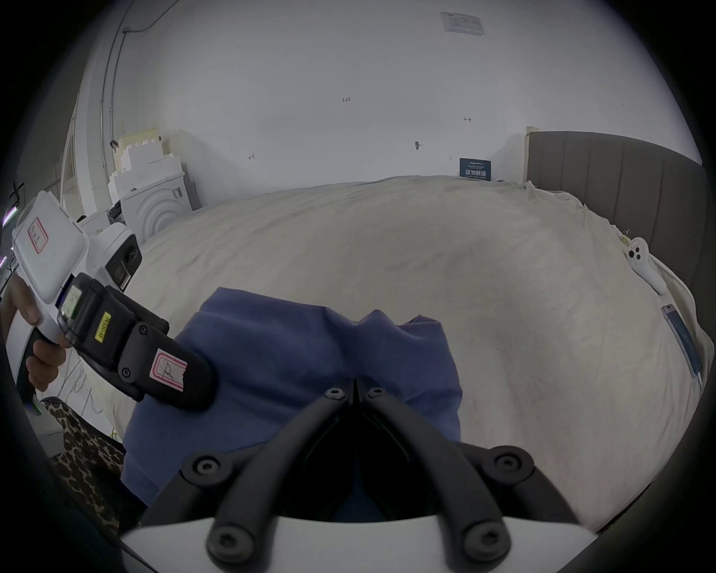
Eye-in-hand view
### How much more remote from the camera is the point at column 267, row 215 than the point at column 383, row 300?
about 334 mm

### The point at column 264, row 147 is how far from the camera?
about 1012 mm

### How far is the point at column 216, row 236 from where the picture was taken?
about 460 mm

